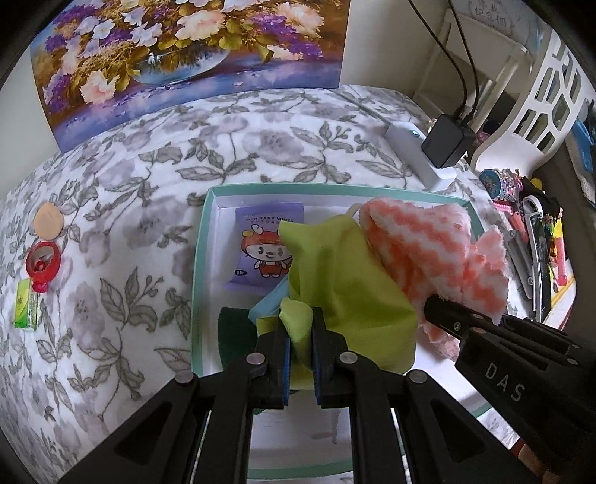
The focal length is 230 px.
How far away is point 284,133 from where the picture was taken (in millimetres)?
265

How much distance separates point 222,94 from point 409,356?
0.438m

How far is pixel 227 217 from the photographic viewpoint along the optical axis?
0.669 feet

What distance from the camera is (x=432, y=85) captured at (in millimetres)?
395

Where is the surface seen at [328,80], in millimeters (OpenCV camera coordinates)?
(58, -323, 328)

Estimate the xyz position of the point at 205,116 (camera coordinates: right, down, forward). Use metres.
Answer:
(-0.137, -0.209, 0.277)

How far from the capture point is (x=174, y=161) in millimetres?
233

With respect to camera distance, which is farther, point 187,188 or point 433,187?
point 433,187

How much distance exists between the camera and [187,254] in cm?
19.0

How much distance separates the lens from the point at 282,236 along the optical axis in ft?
0.408

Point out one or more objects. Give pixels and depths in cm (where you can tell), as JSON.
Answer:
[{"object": "grey floral cover", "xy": [130, 209], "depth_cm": 20.3}, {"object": "flower painting", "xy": [186, 48]}, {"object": "fluffy orange-and-white cloth", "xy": [428, 246], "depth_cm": 12.5}, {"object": "lime green cloth", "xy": [346, 283], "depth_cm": 12.5}, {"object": "dark green cloth", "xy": [233, 335], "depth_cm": 13.6}]

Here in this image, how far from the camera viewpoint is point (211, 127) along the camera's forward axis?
0.262m

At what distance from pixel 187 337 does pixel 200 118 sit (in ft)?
0.982

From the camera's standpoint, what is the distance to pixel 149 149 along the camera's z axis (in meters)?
0.244

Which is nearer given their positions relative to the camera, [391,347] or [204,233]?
[391,347]

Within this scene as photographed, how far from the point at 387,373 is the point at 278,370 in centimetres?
4.1

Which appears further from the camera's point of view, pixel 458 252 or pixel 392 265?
pixel 392 265

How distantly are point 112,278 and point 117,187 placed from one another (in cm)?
12.5
